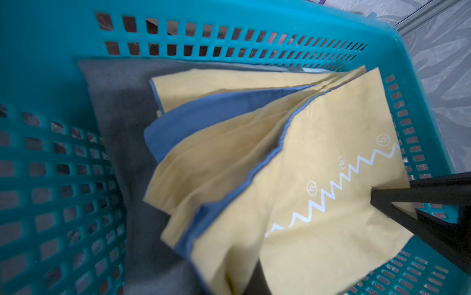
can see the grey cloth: Yes
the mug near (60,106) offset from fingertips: Not in view
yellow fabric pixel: (318,153)
